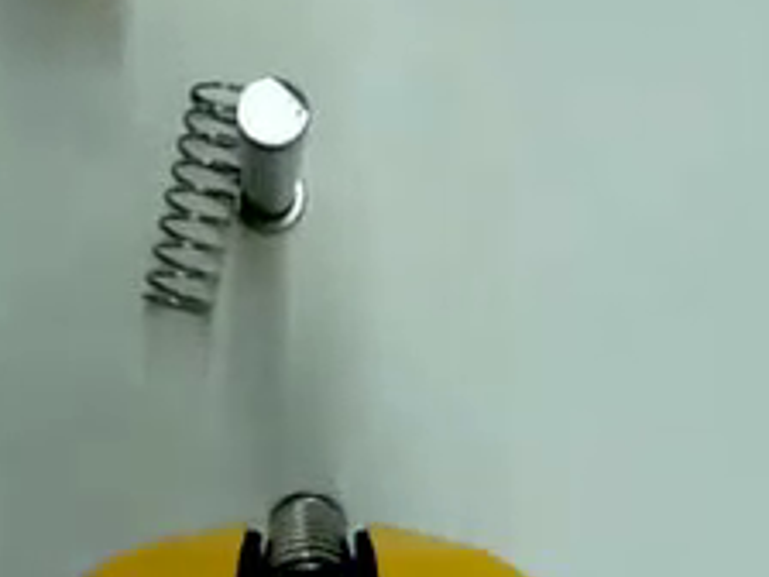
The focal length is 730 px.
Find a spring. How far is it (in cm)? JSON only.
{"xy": [207, 166], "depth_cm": 16.6}
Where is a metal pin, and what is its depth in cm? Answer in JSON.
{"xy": [269, 111], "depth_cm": 11.2}
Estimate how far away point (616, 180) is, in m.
0.17
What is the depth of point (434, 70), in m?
0.18
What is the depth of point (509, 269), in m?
0.17
